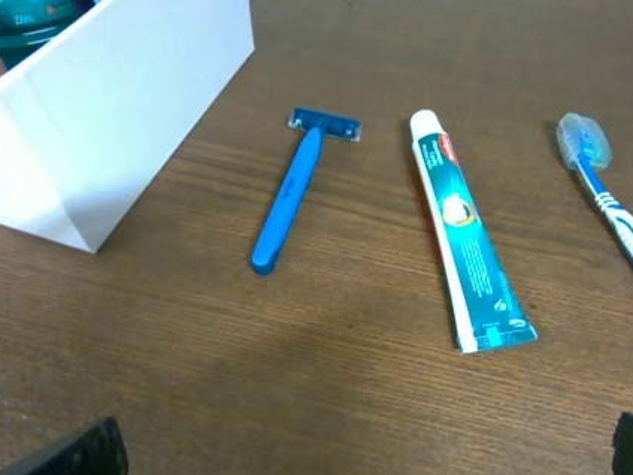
Q: If rows were numbered upward starting from the bottom edge, which of the blue toothbrush seen at (582, 144) or the toothpaste tube seen at (493, 327) would be in a higher-numbered row? Return JSON.
A: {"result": "the blue toothbrush"}
Q: With a dark bar growing down from the image's top, would the blue toothbrush seen at (582, 144) stay uncovered longer than the toothpaste tube seen at (493, 327)? Return JSON.
A: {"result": "no"}
